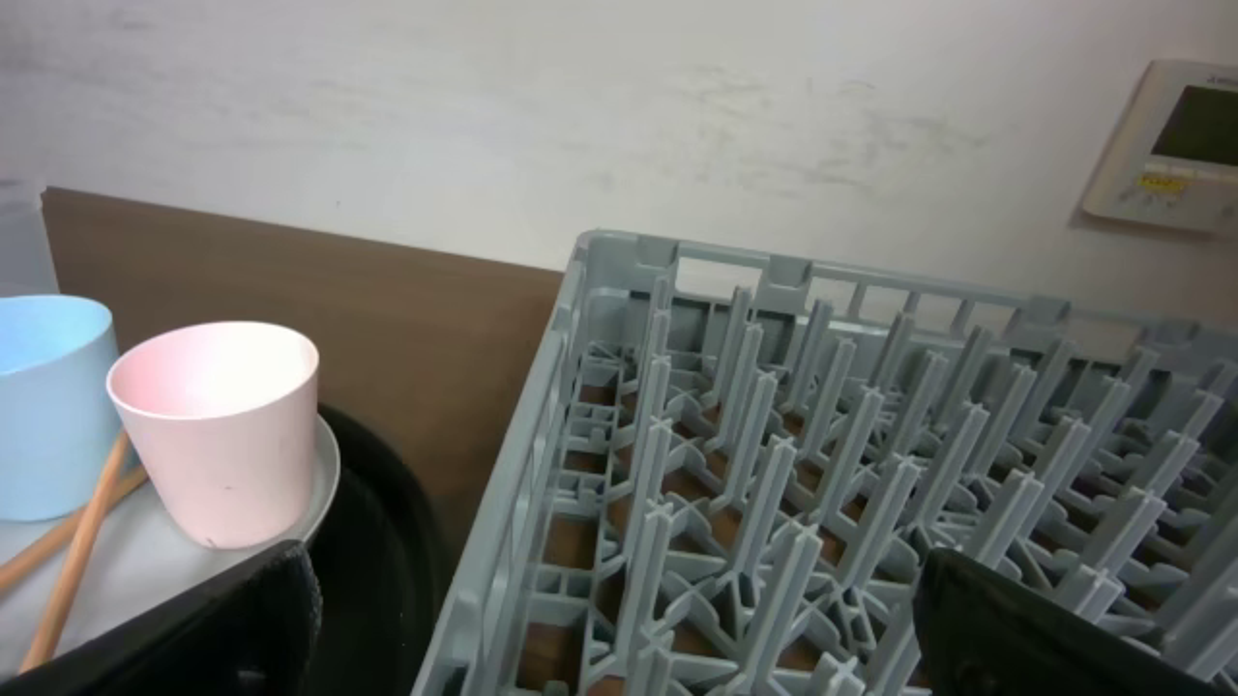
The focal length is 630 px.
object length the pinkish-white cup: 103 mm.
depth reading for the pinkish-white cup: 241 mm.
